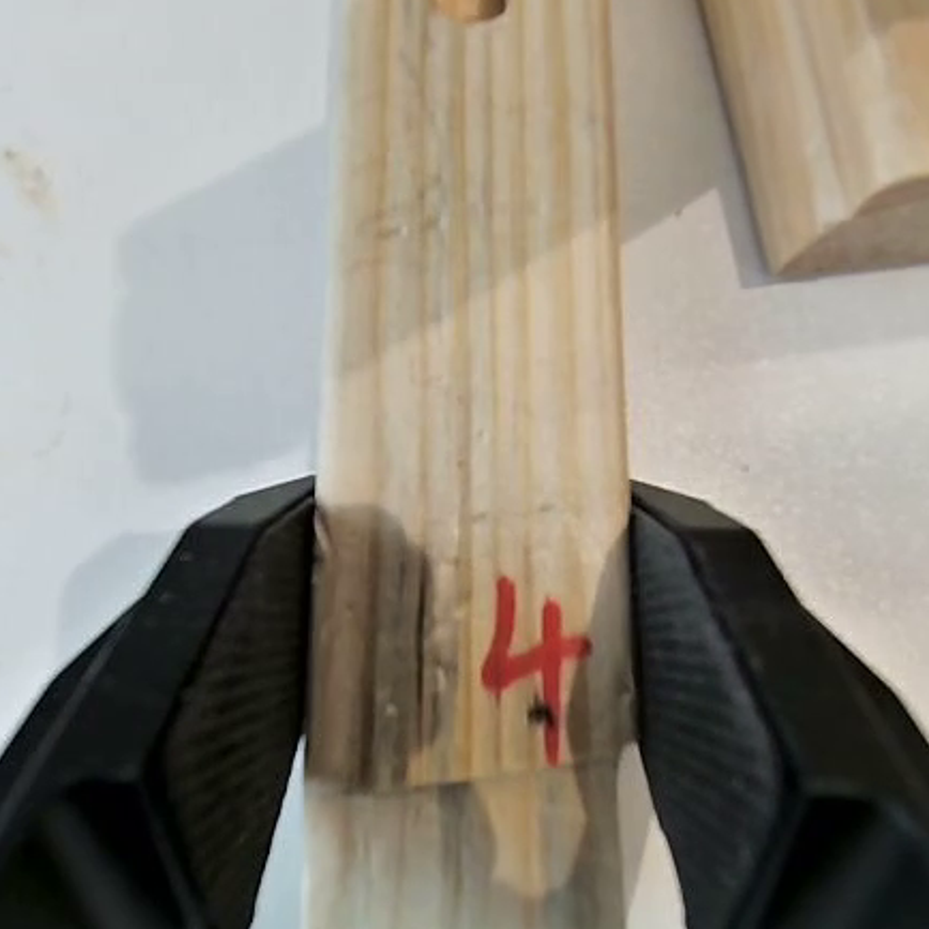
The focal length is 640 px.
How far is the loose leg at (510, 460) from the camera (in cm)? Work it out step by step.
Actual size: about 4.0 cm
Endpoints: (320, 460), (626, 460)
Size in the image = 626 - 320 = 306 px
Distance = focal length * actual size / size in the image = 640 * 4.0 / 306 = 8.4 cm
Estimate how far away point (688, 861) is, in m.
0.072
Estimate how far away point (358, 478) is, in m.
0.083
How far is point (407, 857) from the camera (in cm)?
7.6
